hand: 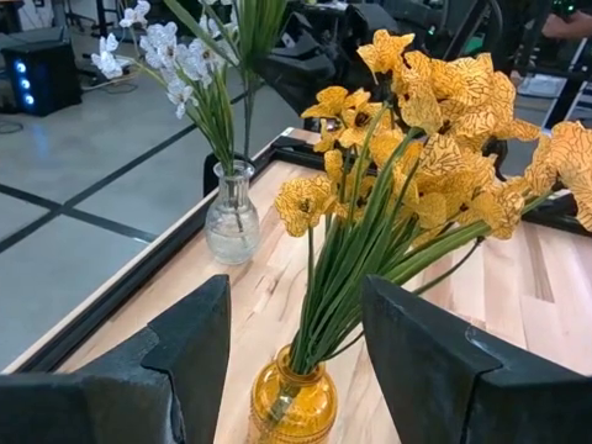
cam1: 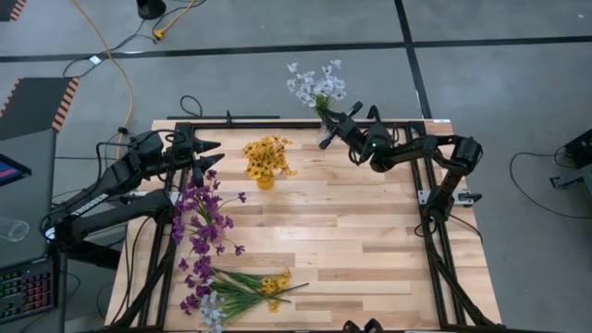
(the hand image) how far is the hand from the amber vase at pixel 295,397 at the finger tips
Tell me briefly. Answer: 191 mm, roughly.
